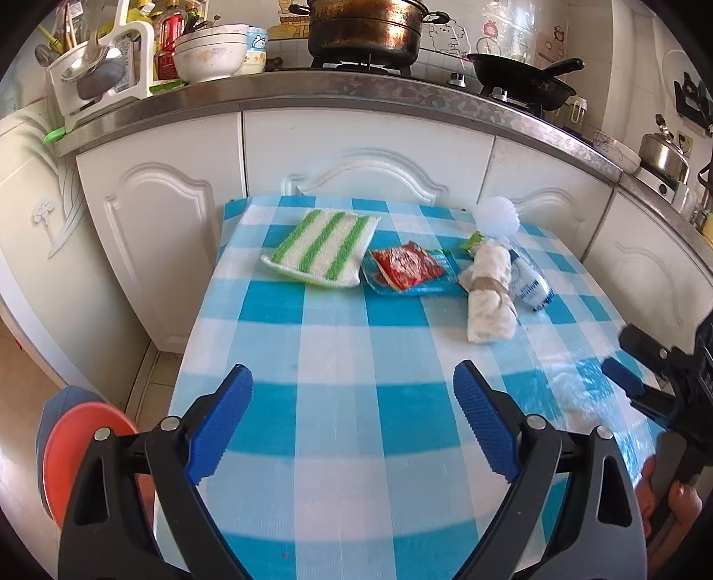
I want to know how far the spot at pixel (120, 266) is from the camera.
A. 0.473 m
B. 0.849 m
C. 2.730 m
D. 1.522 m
A.
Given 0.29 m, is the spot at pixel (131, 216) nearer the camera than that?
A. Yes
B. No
B.
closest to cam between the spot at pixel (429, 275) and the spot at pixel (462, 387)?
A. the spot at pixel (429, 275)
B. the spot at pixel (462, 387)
B.
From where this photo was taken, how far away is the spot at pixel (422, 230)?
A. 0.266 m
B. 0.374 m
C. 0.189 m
B.
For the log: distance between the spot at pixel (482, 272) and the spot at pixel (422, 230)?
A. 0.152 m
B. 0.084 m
A.
